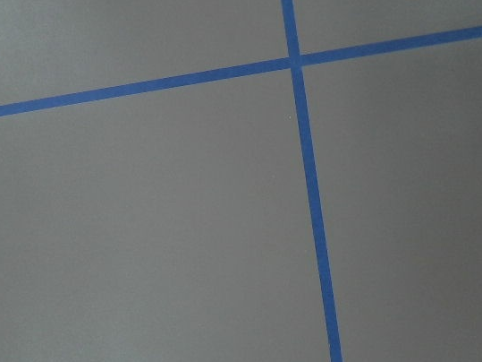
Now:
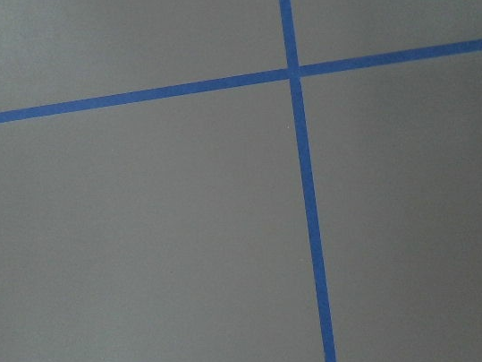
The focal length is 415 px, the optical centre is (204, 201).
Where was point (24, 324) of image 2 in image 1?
[26, 320]
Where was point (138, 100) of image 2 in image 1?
[138, 92]
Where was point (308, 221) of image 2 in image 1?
[312, 211]
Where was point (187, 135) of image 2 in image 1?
[188, 127]
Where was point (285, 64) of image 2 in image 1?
[286, 54]
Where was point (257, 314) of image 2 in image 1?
[261, 306]
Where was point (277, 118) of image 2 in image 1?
[279, 108]
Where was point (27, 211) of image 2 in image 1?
[27, 205]
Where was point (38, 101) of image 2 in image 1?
[37, 94]
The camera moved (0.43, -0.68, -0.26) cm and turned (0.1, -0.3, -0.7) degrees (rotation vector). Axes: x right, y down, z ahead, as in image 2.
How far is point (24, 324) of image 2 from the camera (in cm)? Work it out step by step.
In image 1: (26, 320)
Lens distortion: small
Without the rotation = (26, 320) rotated by (-0.1, 0.3, 0.7) degrees = (27, 318)
Shift in y = 318 - 324 = -6 px, too small to triangulate
Estimated depth ≈ 40.2 cm
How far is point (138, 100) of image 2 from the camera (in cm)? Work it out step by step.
In image 1: (138, 92)
Lens distortion: small
Without the rotation = (138, 92) rotated by (-0.1, 0.3, 0.7) degrees = (142, 92)
Shift in y = 92 - 100 = -8 px, too small to triangulate
Estimated depth ≈ 38.9 cm
